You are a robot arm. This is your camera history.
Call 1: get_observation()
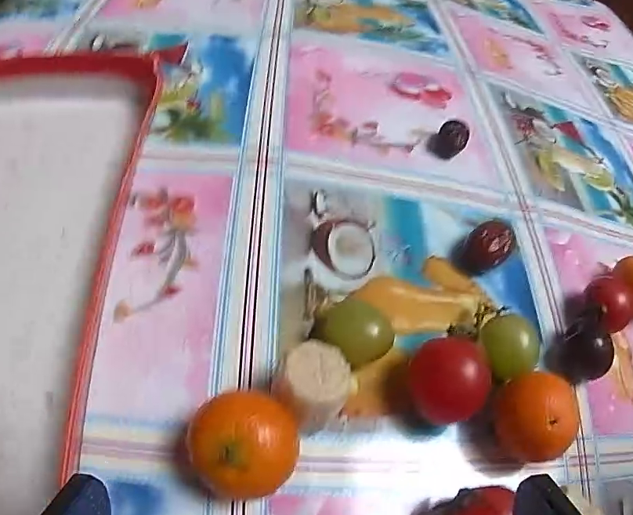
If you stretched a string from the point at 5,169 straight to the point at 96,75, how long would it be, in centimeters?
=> approximately 7.2 centimeters
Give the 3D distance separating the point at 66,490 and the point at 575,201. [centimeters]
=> approximately 30.5 centimeters
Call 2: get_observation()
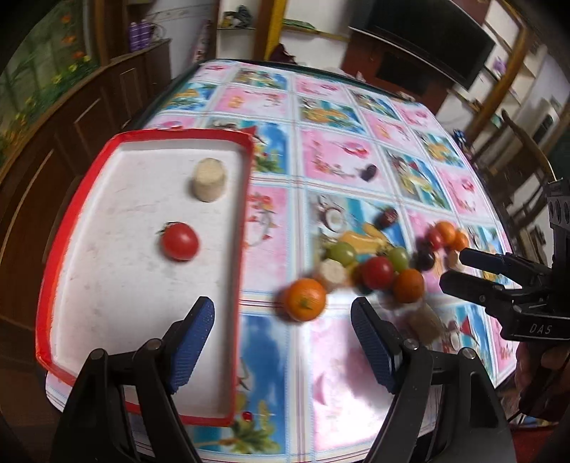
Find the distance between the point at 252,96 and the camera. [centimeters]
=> approximately 35.5 centimeters
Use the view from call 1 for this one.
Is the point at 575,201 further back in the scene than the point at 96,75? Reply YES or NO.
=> YES
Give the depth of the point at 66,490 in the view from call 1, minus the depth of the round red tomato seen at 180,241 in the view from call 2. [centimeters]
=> -8.1 centimeters
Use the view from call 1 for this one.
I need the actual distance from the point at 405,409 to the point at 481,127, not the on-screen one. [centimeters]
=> approximately 20.4 centimeters
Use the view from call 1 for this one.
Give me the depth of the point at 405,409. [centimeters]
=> approximately 17.4 centimeters
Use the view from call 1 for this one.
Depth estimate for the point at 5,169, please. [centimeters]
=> approximately 20.4 centimeters
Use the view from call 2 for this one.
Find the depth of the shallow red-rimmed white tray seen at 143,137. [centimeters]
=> approximately 22.3 centimeters
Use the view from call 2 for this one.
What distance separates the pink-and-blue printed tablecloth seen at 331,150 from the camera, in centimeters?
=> approximately 29.9 centimeters
